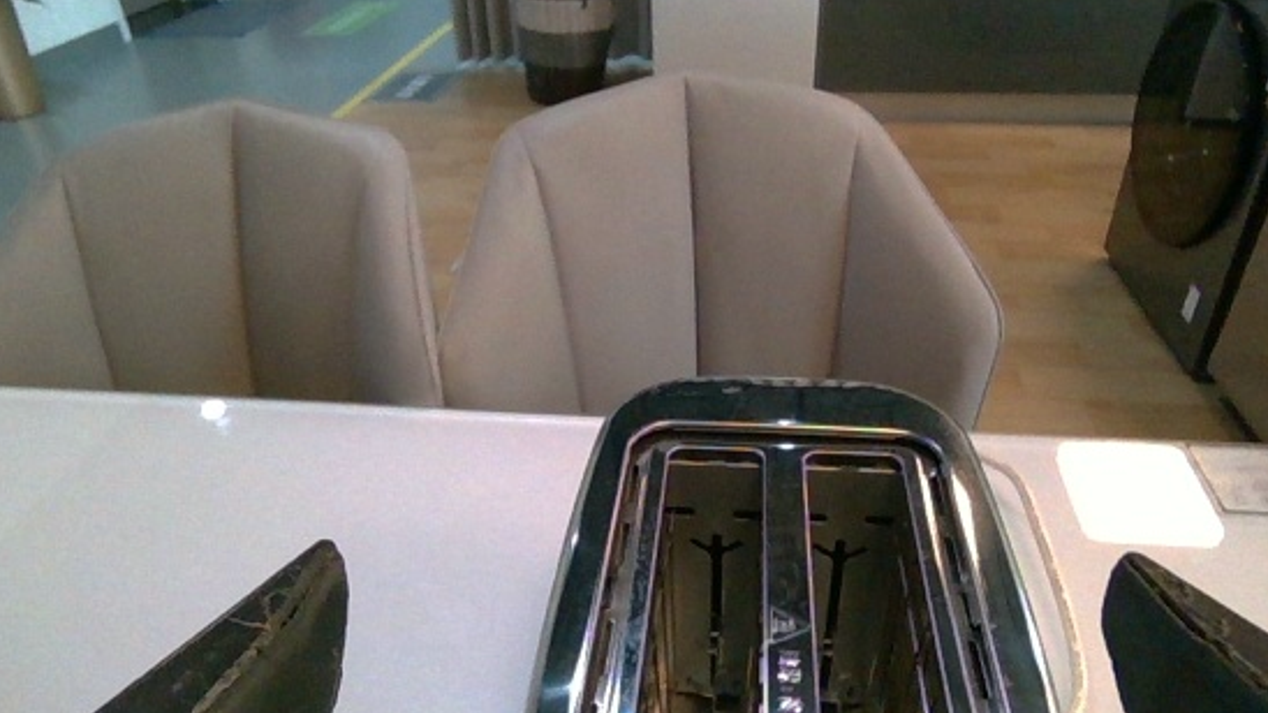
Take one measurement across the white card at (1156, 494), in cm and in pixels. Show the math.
Actual size ≈ 9.6 cm
Edge pixels: (1067, 494), (1206, 494)
Size in pixels = 1206 - 1067 = 139 px
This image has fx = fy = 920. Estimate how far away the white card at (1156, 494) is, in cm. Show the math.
Depth = focal length · actual size / size in pixels = 920 · 9.6 / 139 = 63.5 cm
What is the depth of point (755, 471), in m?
0.364
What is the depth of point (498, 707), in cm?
49.5
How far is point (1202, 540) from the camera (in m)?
0.591
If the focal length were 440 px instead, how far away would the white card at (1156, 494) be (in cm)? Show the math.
Depth = focal length · actual size / size in pixels = 440 · 9.6 / 139 = 30.4 cm
